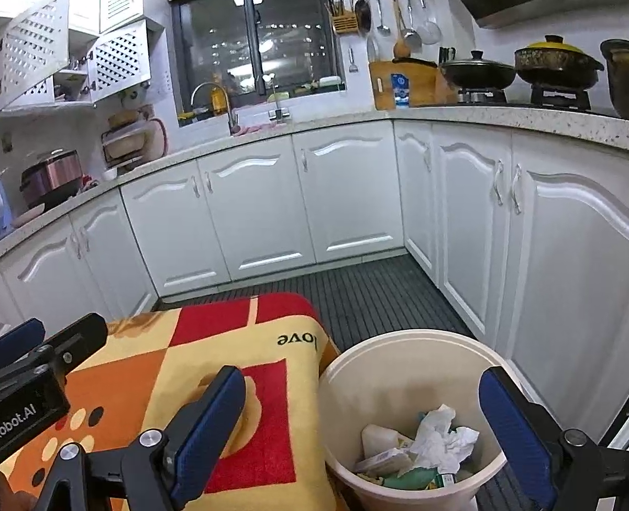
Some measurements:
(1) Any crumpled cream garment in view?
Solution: No.
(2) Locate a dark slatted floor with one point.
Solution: <381, 295>
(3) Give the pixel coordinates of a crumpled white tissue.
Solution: <441, 436>
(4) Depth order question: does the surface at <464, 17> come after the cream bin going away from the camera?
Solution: Yes.
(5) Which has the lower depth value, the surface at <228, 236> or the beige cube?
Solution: Can't see any beige cube.
